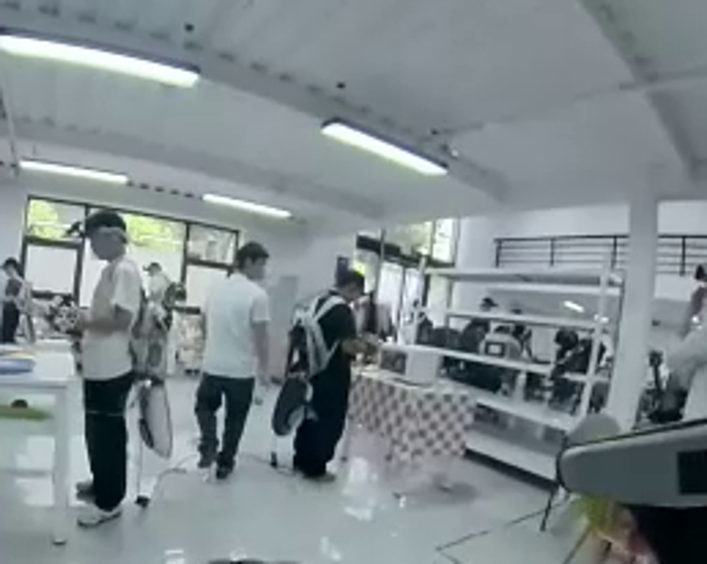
Operator: In this image, is the surface at (302, 149) over 9 m away from the camera? Answer yes or no.
Robot: no
Operator: Quick check: how far is the surface at (272, 28) from the surface at (387, 532)? Measure in meters.
Robot: It comes to 3.13 m.
Operator: Does the camera see the surface at (272, 28) from a shorter distance than the surface at (527, 94)? Answer yes or no.
Robot: yes
Operator: What's the camera's distance to the surface at (190, 524)? Measure in meters.
Robot: Roughly 1.77 m.
